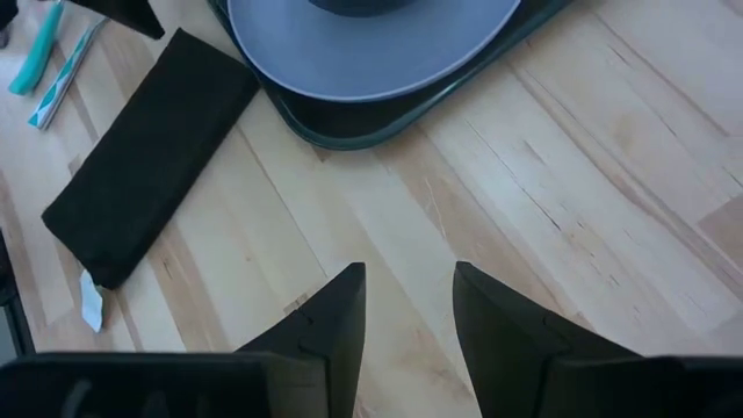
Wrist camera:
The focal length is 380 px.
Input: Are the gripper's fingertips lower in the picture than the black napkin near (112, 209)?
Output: yes
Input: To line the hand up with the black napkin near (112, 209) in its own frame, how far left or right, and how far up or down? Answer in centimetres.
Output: left 25.2 cm; down 6.5 cm
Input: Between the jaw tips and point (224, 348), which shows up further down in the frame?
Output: point (224, 348)
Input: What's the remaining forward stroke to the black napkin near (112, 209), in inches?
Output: about 9.0 in
